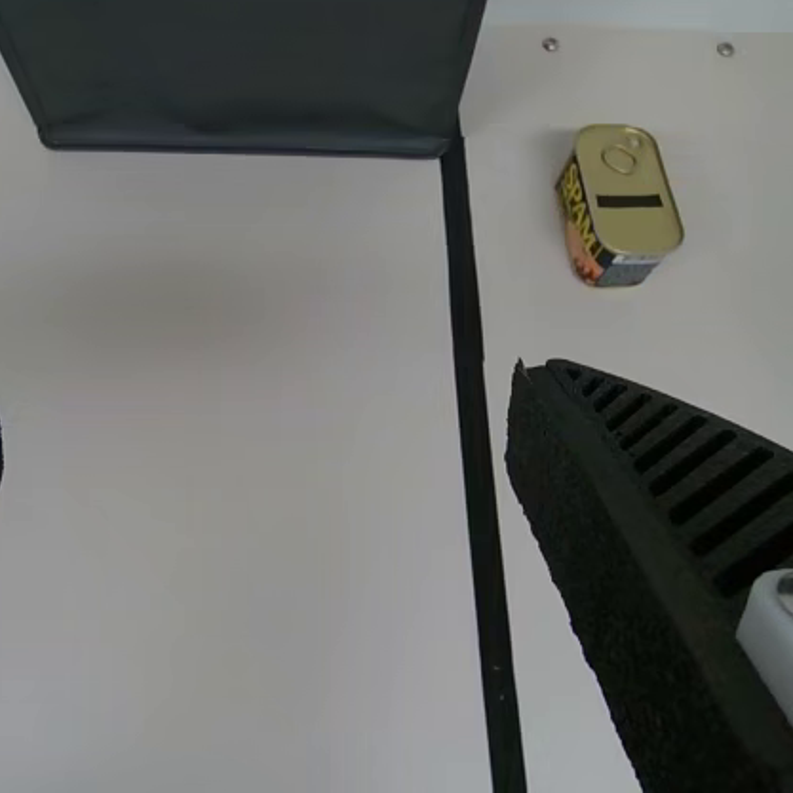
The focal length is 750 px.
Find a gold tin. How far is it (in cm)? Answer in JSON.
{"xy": [617, 198], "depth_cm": 47.0}
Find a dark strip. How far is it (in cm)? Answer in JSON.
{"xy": [455, 194], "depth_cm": 52.7}
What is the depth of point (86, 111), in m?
0.50
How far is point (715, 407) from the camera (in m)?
0.47
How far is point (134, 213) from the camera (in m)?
0.51
